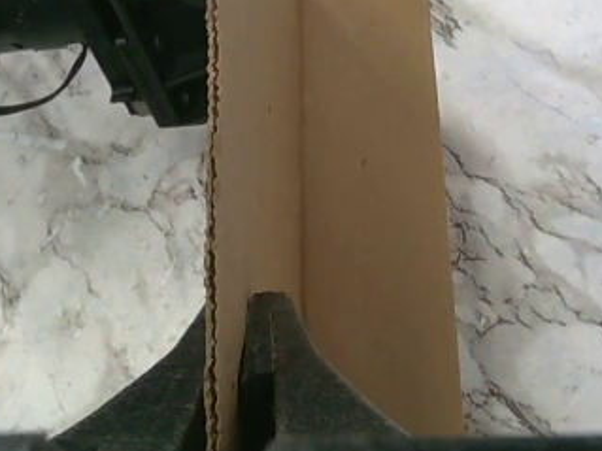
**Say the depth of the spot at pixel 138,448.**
about 7.3 centimetres

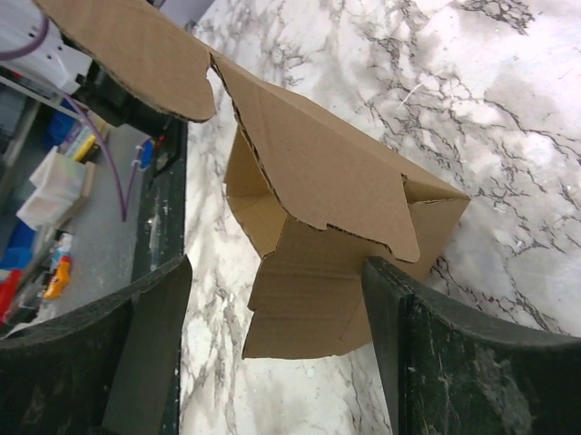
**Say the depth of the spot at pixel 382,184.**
about 12.3 centimetres

